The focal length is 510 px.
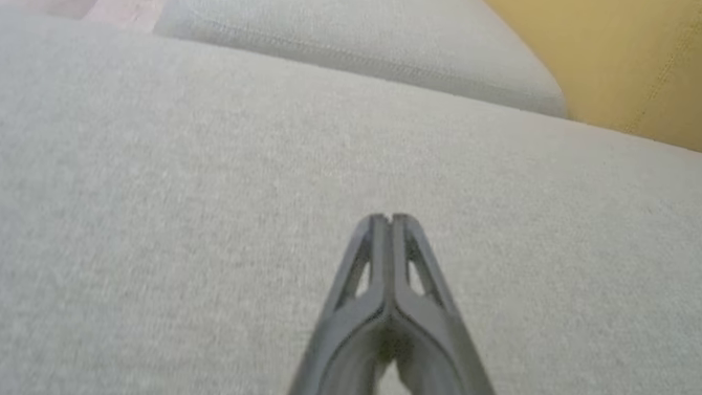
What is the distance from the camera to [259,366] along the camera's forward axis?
0.657ft

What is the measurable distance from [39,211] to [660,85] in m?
0.706

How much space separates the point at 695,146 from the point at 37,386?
2.616 feet

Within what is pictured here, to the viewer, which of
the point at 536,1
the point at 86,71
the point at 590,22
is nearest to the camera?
the point at 86,71

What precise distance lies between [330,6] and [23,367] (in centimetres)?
56.5

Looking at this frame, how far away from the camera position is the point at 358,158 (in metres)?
0.324

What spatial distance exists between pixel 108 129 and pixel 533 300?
24.7 cm

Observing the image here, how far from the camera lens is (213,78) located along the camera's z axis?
0.375 metres

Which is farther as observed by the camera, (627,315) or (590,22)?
(590,22)

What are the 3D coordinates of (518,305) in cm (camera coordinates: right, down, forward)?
(8.5, 5.5, 25.6)

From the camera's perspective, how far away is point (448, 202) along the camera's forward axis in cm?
30.9

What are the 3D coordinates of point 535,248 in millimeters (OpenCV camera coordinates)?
(108, 30, 294)

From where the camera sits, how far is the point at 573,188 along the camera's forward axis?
365 mm

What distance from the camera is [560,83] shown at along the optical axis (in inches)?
32.02

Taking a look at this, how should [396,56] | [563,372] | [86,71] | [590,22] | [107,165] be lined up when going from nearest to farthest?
[563,372] → [107,165] → [86,71] → [396,56] → [590,22]

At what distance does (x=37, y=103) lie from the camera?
295mm

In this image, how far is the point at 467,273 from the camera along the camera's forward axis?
26.4 centimetres

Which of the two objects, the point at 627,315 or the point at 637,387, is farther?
the point at 627,315

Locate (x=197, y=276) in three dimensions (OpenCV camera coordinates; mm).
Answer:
(-65, 34, 224)

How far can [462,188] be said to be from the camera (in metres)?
0.326

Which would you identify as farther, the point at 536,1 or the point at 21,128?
the point at 536,1

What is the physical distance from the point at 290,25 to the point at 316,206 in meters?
0.392

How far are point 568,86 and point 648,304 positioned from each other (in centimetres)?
59.1
